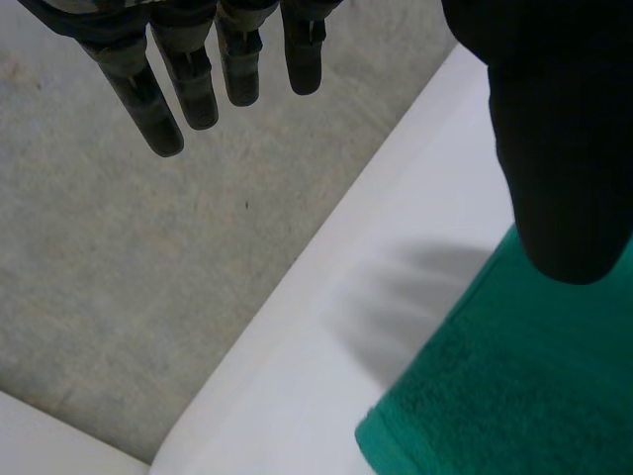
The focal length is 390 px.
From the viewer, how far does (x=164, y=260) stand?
50.3 cm

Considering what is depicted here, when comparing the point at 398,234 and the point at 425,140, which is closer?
the point at 398,234

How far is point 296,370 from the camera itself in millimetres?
329

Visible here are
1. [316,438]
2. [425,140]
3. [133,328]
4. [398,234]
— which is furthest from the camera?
[133,328]

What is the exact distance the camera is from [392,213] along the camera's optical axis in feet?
1.211

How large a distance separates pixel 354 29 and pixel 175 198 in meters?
0.334

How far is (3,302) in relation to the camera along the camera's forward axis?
18.23 inches

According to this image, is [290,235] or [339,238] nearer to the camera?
[339,238]

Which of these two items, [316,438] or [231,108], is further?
[231,108]

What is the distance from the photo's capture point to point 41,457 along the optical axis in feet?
1.369

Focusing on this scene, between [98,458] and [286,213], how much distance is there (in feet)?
1.243

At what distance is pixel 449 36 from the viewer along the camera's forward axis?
56.6 centimetres

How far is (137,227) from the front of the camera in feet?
1.610

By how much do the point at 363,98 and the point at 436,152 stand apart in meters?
0.213

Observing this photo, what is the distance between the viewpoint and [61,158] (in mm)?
462

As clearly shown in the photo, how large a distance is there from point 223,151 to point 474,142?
31.5cm

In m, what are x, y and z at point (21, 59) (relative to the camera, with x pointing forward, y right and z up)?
(0.442, -0.340, 0.208)

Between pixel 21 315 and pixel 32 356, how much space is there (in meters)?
0.054

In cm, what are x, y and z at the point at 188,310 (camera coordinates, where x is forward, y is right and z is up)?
(51.6, -17.2, -9.2)

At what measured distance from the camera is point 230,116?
1.651ft

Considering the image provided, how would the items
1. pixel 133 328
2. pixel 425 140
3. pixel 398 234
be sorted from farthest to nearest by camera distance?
pixel 133 328 > pixel 425 140 > pixel 398 234

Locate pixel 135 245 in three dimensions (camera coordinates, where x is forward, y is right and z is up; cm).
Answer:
(49.2, -23.2, -0.6)

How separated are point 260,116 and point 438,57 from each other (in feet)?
0.908
